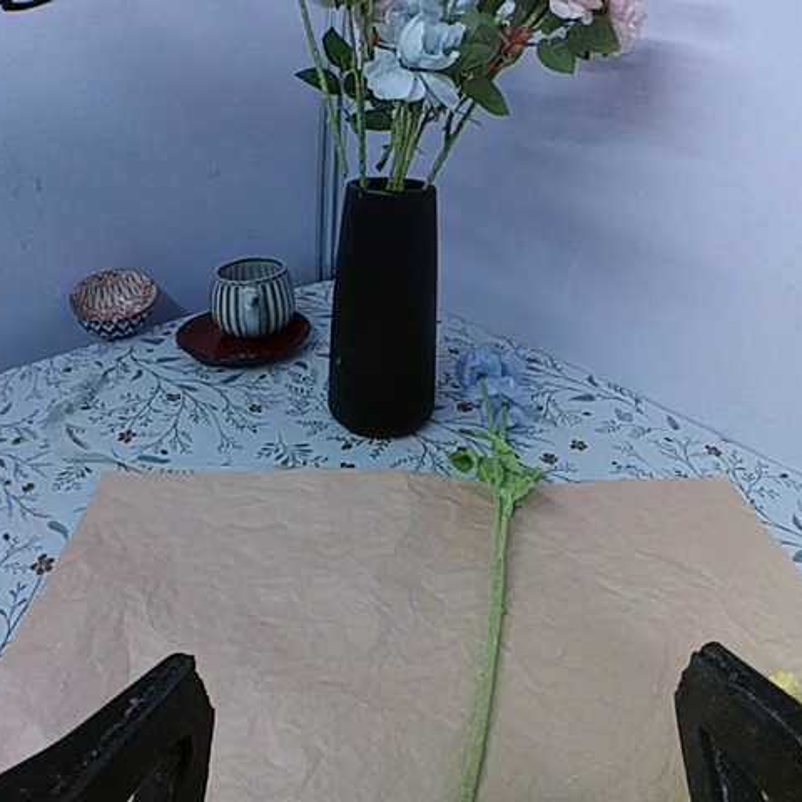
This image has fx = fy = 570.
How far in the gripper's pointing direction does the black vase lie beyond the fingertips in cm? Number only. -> 37
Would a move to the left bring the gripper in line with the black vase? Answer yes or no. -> Yes.
